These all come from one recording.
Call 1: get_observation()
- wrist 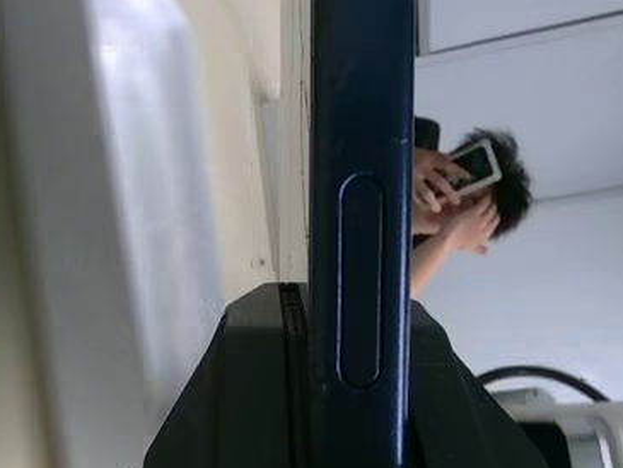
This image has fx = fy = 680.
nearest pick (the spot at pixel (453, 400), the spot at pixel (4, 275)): the spot at pixel (453, 400)
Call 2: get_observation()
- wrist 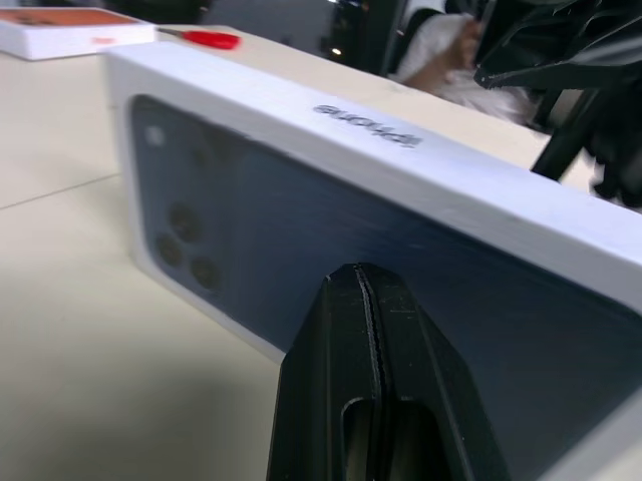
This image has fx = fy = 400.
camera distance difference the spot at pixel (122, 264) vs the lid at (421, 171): 9.6 cm
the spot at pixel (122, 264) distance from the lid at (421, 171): 15.3 cm
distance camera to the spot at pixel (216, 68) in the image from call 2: 12.7 cm
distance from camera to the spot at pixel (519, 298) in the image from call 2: 8.8 cm
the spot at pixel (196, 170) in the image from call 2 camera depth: 12.4 cm
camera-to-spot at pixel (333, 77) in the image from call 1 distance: 6.3 cm
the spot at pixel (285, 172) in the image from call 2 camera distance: 10.7 cm
